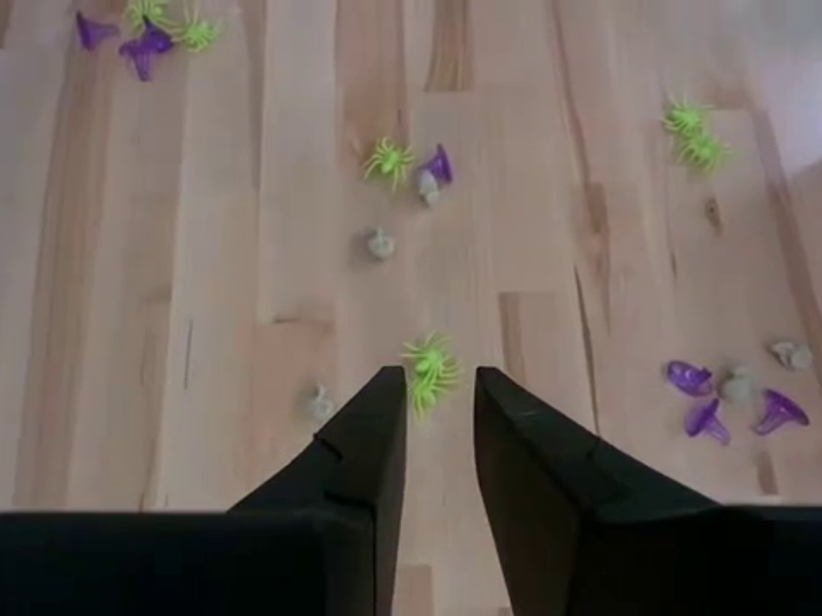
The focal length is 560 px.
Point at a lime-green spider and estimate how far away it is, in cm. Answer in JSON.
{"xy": [437, 370], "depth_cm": 28.5}
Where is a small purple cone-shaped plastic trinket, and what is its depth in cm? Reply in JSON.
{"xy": [95, 31], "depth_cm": 34.7}
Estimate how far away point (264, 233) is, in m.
0.31
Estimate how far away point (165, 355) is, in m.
0.29
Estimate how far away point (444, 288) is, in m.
0.30
